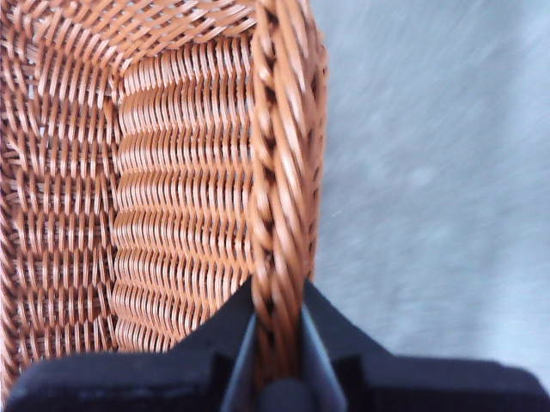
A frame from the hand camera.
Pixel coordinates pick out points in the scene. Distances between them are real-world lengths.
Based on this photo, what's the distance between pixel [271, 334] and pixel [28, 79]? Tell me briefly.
Pixel [271, 334] and pixel [28, 79] are 205 mm apart.

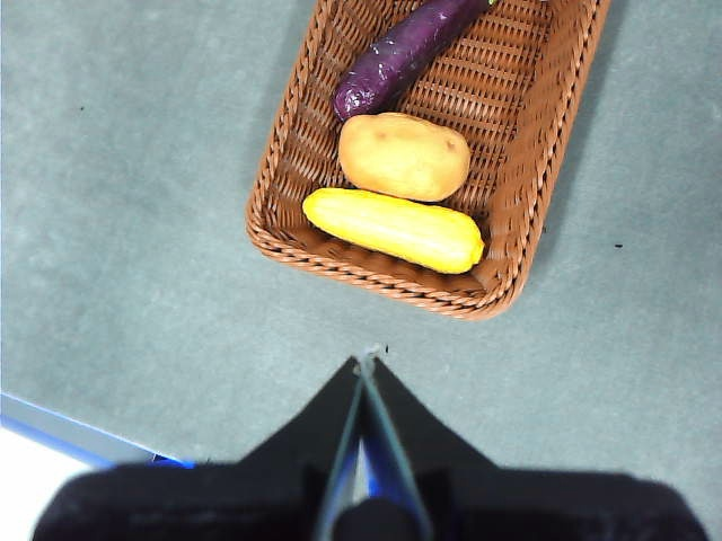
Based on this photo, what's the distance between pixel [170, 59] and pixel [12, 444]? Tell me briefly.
Pixel [170, 59] and pixel [12, 444] are 357 mm apart.

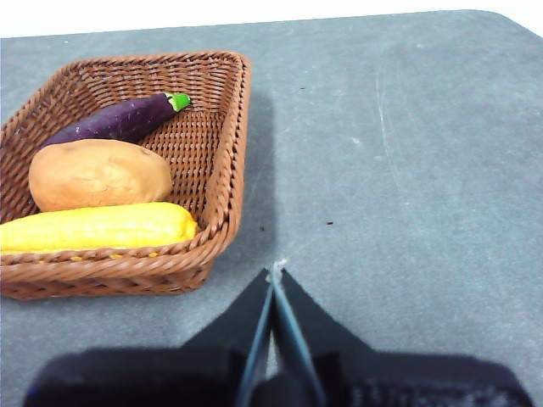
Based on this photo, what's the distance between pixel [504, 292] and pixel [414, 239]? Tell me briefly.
Pixel [504, 292] and pixel [414, 239] are 65 mm apart.

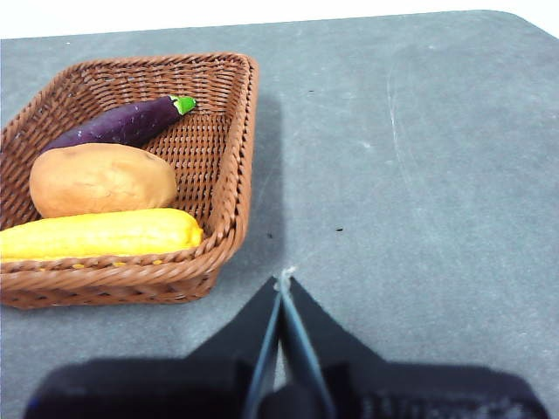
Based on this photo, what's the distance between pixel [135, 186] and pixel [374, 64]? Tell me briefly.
Pixel [135, 186] and pixel [374, 64] are 392 mm apart.

